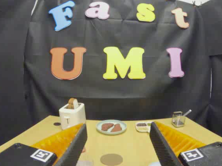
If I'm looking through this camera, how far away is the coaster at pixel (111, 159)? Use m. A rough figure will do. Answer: 0.46
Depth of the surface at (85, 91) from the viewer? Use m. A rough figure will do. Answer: 1.02
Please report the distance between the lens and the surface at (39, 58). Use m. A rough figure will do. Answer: 1.02
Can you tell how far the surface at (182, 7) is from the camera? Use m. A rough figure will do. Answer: 1.02
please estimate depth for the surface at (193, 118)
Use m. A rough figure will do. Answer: 1.03
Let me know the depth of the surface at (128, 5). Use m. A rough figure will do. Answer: 1.02
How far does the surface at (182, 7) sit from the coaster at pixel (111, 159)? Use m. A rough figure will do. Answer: 1.66
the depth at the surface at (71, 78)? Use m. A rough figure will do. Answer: 1.03
